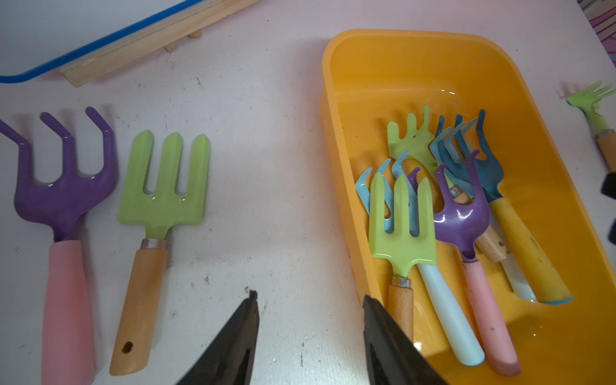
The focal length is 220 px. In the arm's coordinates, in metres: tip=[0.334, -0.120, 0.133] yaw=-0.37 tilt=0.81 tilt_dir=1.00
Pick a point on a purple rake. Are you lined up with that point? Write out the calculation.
Purple rake: at (64, 200)
Going straight down, the gripper lands at: (282, 287)
Offset right in the image ≈ -0.189 m
Offset up in the image ≈ 0.068 m
Image right, in the arm's axes = (cos(yaw), sin(yaw)) = (cos(-0.37), sin(-0.37)) = (0.932, -0.362)
Image up, in the arm's axes = (-sin(yaw), cos(yaw)) = (0.362, 0.932)
Move = offset right × image right + offset up × image up = -0.189 × (0.932, -0.362) + 0.068 × (0.362, 0.932) = (-0.152, 0.132) m
Target = tip + move = (0.334, -0.120) + (-0.152, 0.132) = (0.182, 0.012) m
Length of the move = √((-0.152)² + 0.132²) = 0.201 m
Lined up (within 0.02 m)? 0.201 ≥ 0.02, so no
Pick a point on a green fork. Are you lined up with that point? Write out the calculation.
Green fork: at (164, 200)
Going straight down, the gripper lands at: (282, 287)
Offset right in the image ≈ -0.114 m
Offset up in the image ≈ 0.073 m
Image right, in the arm's axes = (cos(yaw), sin(yaw)) = (cos(-0.37), sin(-0.37)) = (0.932, -0.362)
Image up, in the arm's axes = (-sin(yaw), cos(yaw)) = (0.362, 0.932)
Move = offset right × image right + offset up × image up = -0.114 × (0.932, -0.362) + 0.073 × (0.362, 0.932) = (-0.080, 0.109) m
Target = tip + move = (0.334, -0.120) + (-0.080, 0.109) = (0.254, -0.011) m
Length of the move = √((-0.080)² + 0.109²) = 0.135 m
Lined up (within 0.02 m)? 0.135 ≥ 0.02, so no
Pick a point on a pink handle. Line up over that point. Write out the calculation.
Pink handle: at (489, 312)
Going straight down, the gripper lands at: (282, 287)
Offset right in the image ≈ 0.205 m
Offset up in the image ≈ -0.023 m
Image right, in the arm's axes = (cos(yaw), sin(yaw)) = (cos(-0.37), sin(-0.37)) = (0.932, -0.362)
Image up, in the arm's axes = (-sin(yaw), cos(yaw)) = (0.362, 0.932)
Move = offset right × image right + offset up × image up = 0.205 × (0.932, -0.362) + (-0.023) × (0.362, 0.932) = (0.183, -0.096) m
Target = tip + move = (0.334, -0.120) + (0.183, -0.096) = (0.517, -0.216) m
Length of the move = √(0.183² + (-0.096)²) = 0.207 m
Already lined up (within 0.02 m)? 0.207 ≥ 0.02, so no
